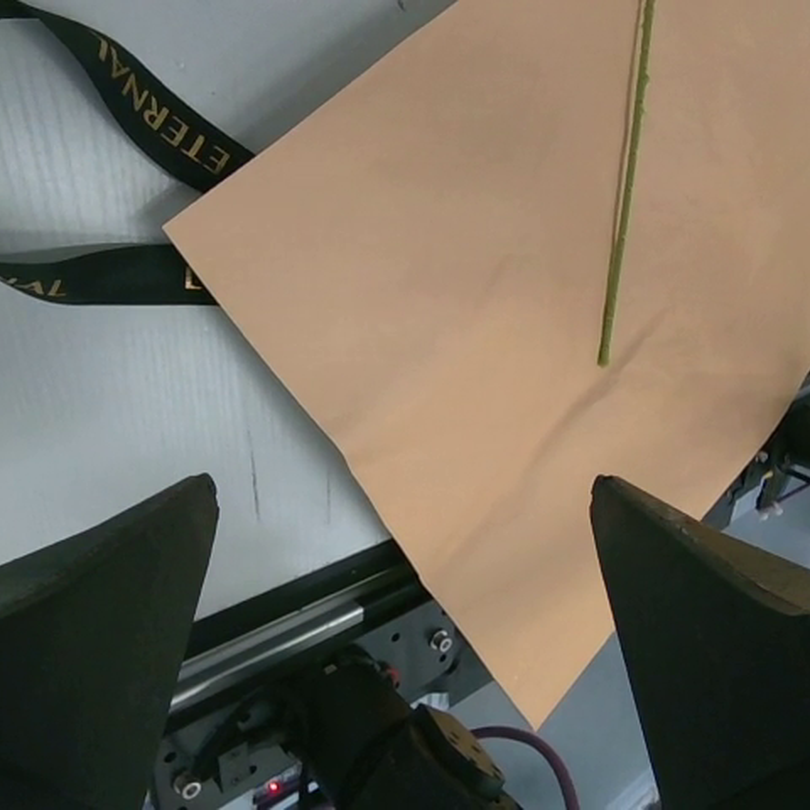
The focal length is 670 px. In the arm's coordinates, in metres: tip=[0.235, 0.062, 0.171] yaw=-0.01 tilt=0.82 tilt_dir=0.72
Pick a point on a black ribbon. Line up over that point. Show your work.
Black ribbon: pixel (178, 139)
Going straight down, the gripper lands at: (154, 342)
Offset right in the image: about 0.016 m
Offset up in the image: about 0.073 m
Image right, in the arm's axes = (cos(yaw), sin(yaw)) = (cos(-0.01), sin(-0.01)) = (1.000, -0.010)
Image up, in the arm's axes = (-sin(yaw), cos(yaw)) = (0.010, 1.000)
Move = offset right * image right + offset up * image up = 0.016 * (1.000, -0.010) + 0.073 * (0.010, 1.000) = (0.017, 0.073) m
New position = tip + move = (0.235, 0.062) + (0.017, 0.073) = (0.252, 0.135) m
Length of the move = sqrt(0.017^2 + 0.073^2) = 0.075 m
Lined up to begin with (within 0.02 m)? 0.075 >= 0.02, so no
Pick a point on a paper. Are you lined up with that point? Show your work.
Paper: pixel (407, 257)
Going straight down, the gripper lands at: (154, 342)
Offset right in the image: about 0.118 m
Offset up in the image: about 0.023 m
Image right, in the arm's axes = (cos(yaw), sin(yaw)) = (cos(-0.01), sin(-0.01)) = (1.000, -0.010)
Image up, in the arm's axes = (-sin(yaw), cos(yaw)) = (0.010, 1.000)
Move = offset right * image right + offset up * image up = 0.118 * (1.000, -0.010) + 0.023 * (0.010, 1.000) = (0.118, 0.022) m
New position = tip + move = (0.235, 0.062) + (0.118, 0.022) = (0.353, 0.084) m
Length of the move = sqrt(0.118^2 + 0.022^2) = 0.120 m
Lined up (within 0.02 m)? 0.120 >= 0.02, so no
